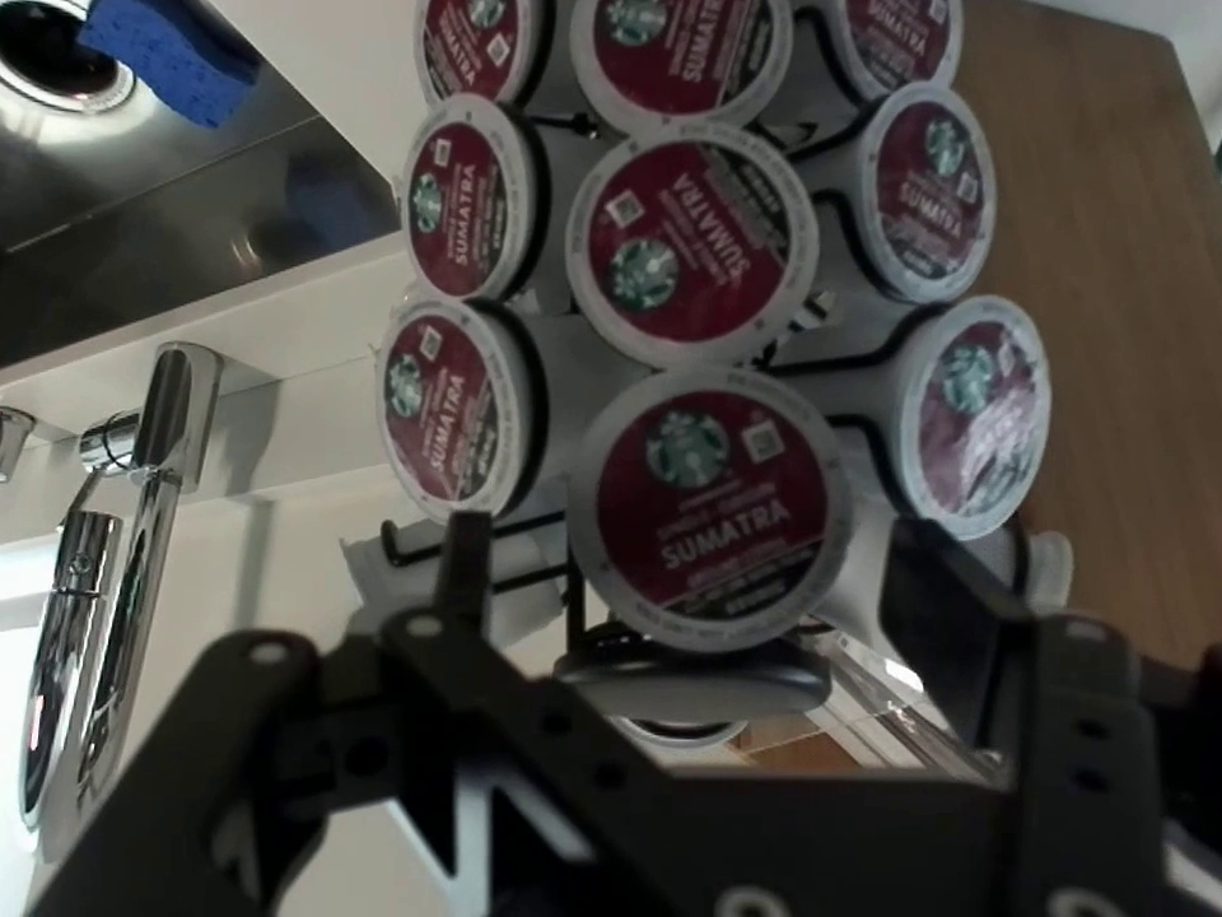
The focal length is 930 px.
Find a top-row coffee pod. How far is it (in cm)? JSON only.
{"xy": [738, 61], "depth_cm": 20.6}
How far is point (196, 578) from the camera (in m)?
0.80
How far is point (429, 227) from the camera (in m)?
0.23
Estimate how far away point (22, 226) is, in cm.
91.9
